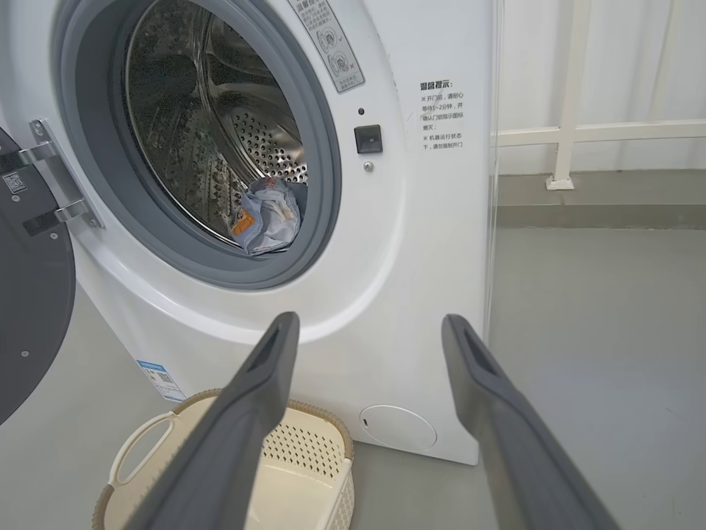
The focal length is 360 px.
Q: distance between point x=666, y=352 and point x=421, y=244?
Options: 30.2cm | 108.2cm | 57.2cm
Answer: 57.2cm
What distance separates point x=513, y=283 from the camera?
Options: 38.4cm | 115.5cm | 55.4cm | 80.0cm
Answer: 80.0cm
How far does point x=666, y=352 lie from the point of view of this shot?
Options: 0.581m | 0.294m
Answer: 0.581m
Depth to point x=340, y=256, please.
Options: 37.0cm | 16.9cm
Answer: 37.0cm
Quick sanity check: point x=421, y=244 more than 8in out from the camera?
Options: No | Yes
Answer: Yes
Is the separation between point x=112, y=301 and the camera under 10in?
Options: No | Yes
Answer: No
